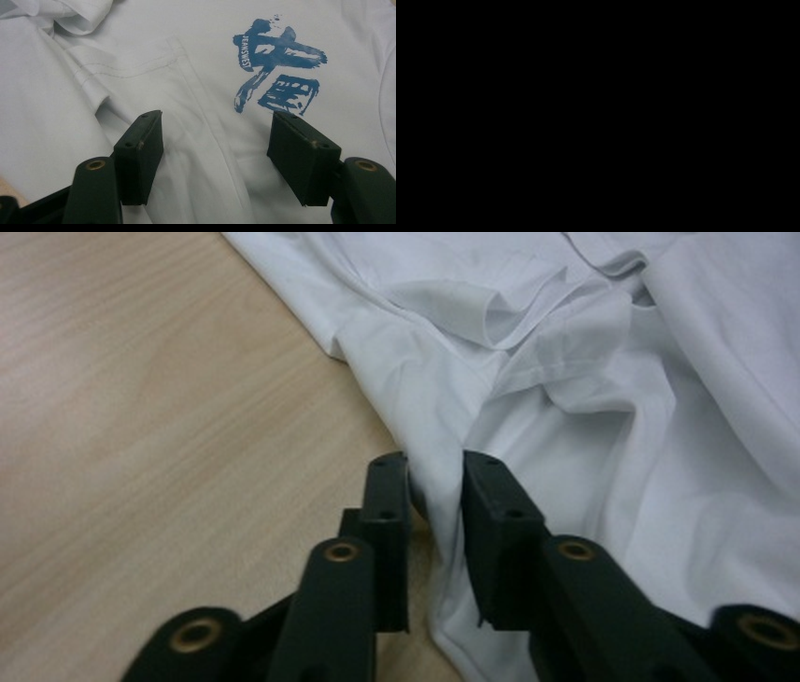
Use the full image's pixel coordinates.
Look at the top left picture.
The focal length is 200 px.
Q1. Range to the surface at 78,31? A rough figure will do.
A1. about 13 centimeters

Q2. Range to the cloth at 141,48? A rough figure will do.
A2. about 13 centimeters

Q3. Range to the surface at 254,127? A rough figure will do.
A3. about 10 centimeters

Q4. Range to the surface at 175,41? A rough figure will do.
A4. about 13 centimeters

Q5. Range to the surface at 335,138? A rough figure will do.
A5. about 10 centimeters

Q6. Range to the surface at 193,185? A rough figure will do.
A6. about 9 centimeters

